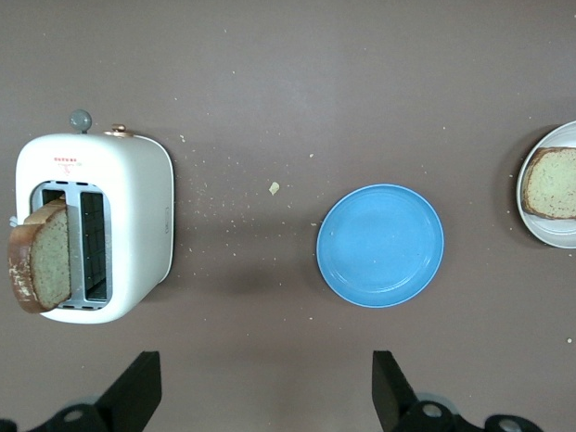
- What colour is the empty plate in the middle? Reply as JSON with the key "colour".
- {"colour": "blue"}
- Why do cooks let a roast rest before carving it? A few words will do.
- So it keeps its juices
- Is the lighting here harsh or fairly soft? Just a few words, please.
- Fairly soft and even
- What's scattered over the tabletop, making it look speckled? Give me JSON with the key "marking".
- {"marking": "small pale crumbs"}
- Can you tell how far the spot at [416, 220] is from the camera, in cm? No need to be exact. Don't use digits.
- fifty-six centimetres
